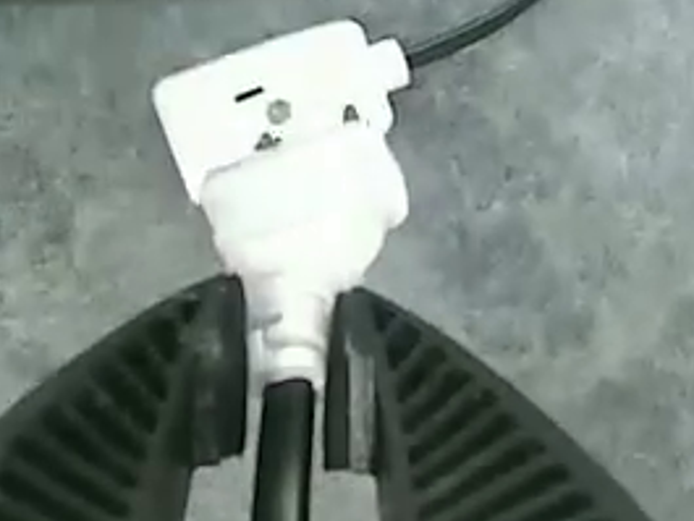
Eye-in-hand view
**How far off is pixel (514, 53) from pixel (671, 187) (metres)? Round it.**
About 0.06 metres.

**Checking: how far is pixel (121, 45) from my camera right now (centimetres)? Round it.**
Looks like 27 centimetres.

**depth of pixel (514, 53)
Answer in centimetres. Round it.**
It's about 29 centimetres away.

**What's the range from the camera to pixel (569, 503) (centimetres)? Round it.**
About 10 centimetres from the camera.

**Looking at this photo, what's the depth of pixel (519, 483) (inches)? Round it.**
The camera is 4 inches from pixel (519, 483).

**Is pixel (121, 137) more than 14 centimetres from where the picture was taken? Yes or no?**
Yes.

